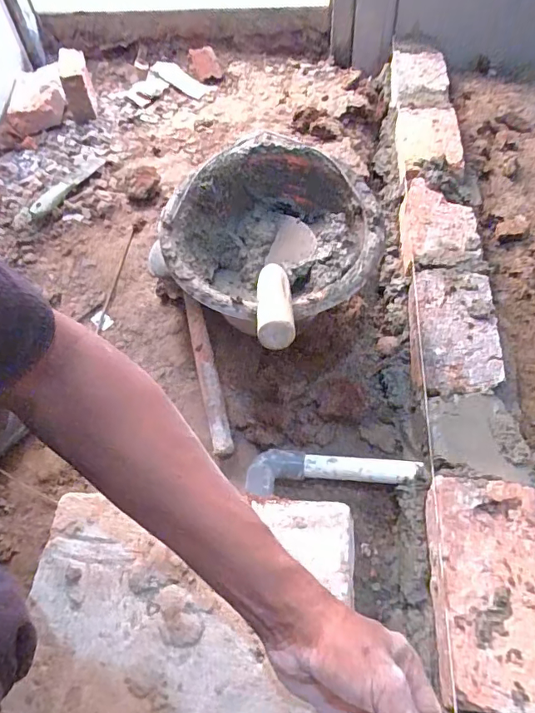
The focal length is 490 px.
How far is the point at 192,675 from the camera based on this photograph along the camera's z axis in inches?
16.33

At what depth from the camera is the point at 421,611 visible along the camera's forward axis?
1.634ft

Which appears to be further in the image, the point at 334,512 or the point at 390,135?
the point at 390,135

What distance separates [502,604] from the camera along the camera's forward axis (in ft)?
1.49

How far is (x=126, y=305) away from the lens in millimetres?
762

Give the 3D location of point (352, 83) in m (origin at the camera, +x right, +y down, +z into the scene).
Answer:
(0.182, -0.584, 1.022)

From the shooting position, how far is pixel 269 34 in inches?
43.48

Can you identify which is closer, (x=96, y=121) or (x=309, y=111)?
(x=309, y=111)

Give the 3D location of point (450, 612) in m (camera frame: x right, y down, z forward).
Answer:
(0.164, 0.229, 0.452)

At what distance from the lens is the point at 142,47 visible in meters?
1.14

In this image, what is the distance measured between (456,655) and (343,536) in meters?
0.14

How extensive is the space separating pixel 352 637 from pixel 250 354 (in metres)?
0.41

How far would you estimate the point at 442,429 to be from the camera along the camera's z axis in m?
0.55

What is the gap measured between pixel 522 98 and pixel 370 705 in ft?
3.52

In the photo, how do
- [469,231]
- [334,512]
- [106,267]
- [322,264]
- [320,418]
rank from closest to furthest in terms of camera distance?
[334,512], [322,264], [320,418], [469,231], [106,267]

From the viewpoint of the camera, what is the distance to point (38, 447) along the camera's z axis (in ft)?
2.08

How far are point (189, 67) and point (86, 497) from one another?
1.02 meters

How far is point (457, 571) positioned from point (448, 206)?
52.5 centimetres

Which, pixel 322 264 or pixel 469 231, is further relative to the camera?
pixel 469 231

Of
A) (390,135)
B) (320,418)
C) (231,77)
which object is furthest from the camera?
(231,77)

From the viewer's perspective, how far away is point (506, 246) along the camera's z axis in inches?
30.12

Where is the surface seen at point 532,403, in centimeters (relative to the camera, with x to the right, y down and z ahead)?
(34.2, 6.1, 63.8)

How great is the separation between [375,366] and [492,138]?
0.53 meters
